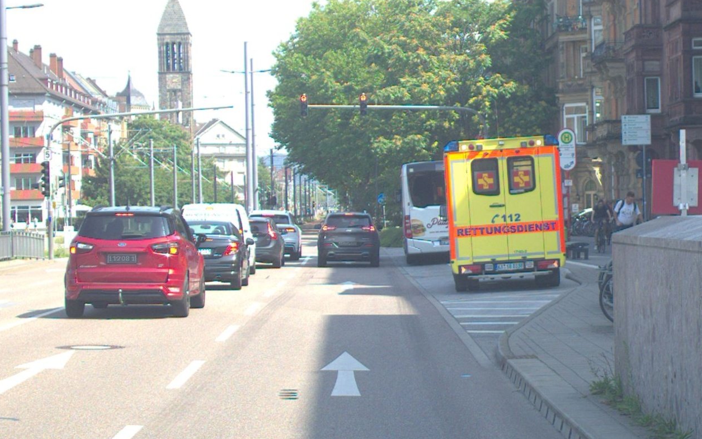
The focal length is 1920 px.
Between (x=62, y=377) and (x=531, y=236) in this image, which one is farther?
(x=531, y=236)

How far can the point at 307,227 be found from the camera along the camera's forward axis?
62.6 m

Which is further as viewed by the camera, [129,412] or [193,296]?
[193,296]

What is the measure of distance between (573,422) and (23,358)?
8.14 m

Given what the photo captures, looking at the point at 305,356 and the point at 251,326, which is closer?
the point at 305,356

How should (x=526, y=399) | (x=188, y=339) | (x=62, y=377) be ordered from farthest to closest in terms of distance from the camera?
(x=188, y=339), (x=62, y=377), (x=526, y=399)

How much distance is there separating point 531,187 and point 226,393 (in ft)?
61.4

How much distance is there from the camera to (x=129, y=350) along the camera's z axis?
21.0m

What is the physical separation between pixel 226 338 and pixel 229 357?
8.72ft

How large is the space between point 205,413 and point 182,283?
40.1 feet

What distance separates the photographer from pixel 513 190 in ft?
114

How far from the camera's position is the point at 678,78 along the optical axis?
77.9 meters

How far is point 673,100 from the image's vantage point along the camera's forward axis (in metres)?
77.9

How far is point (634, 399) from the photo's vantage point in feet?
46.8

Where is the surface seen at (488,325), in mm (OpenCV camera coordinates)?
(1843, 1423, 25749)

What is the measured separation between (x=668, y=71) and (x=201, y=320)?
5361 centimetres

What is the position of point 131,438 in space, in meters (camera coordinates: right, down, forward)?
(-1.52, 1.50, 13.29)

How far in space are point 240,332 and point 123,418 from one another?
9.86 metres

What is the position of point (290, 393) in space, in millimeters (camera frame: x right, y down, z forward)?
(-526, 1489, 16479)

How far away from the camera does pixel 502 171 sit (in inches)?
1360

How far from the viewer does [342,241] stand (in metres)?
55.6

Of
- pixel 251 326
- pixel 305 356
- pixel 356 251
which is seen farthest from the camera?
pixel 356 251

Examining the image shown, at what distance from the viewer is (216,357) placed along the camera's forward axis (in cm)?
2048
